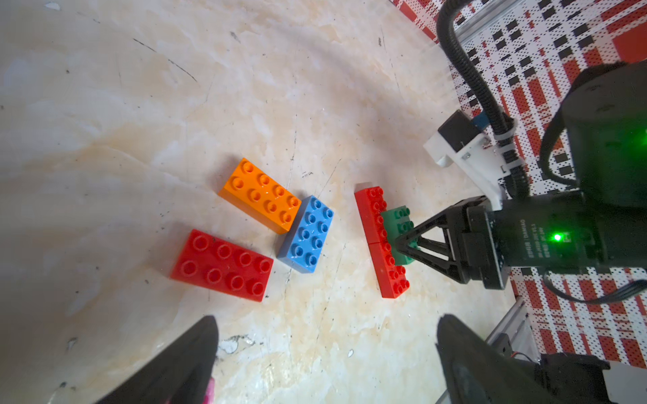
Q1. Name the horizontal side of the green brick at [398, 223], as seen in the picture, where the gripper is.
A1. left

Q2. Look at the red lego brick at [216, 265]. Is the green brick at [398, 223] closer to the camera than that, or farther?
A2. farther

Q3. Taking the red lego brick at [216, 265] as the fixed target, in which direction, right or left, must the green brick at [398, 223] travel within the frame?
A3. left

